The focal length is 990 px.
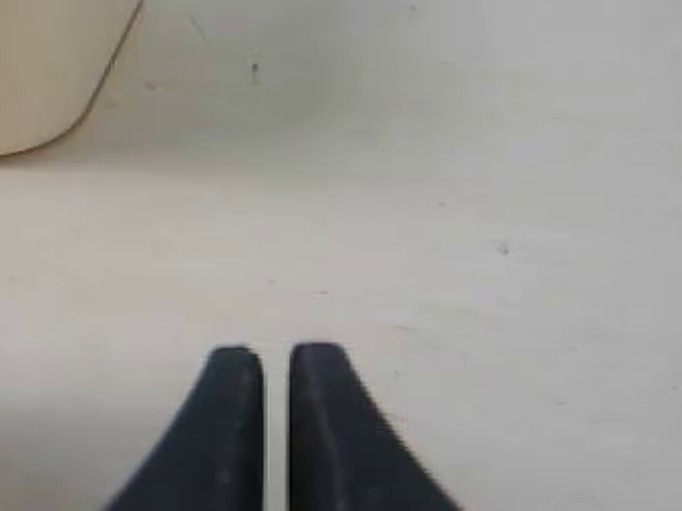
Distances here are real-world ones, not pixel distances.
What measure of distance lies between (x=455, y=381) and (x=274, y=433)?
0.068m

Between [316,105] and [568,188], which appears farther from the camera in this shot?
[316,105]

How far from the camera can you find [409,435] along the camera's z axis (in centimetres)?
34.0

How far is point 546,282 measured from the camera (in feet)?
1.316

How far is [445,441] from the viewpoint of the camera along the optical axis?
0.339 meters

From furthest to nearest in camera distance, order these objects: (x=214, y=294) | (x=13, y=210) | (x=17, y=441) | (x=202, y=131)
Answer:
(x=202, y=131) → (x=13, y=210) → (x=214, y=294) → (x=17, y=441)

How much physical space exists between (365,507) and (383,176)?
37.3cm

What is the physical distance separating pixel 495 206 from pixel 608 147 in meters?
0.076

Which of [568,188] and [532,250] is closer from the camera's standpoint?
[532,250]

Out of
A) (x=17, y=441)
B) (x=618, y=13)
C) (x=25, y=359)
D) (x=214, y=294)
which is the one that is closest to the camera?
(x=17, y=441)

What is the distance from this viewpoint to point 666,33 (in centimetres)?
57.0

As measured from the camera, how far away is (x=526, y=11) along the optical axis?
58.7 cm

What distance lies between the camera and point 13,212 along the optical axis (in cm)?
41.8

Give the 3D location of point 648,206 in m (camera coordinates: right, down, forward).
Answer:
(0.134, -0.022, 0.443)

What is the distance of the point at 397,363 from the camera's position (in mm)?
364

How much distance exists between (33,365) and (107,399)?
3.3 cm

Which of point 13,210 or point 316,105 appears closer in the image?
point 13,210

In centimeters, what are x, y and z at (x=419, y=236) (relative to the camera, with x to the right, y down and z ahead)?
(3.3, -0.8, 41.9)

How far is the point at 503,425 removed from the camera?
1.133ft

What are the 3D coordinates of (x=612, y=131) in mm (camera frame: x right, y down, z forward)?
(131, -60, 488)

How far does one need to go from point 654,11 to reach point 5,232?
1.309ft

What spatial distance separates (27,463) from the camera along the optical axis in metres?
0.323

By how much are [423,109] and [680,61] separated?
0.154m
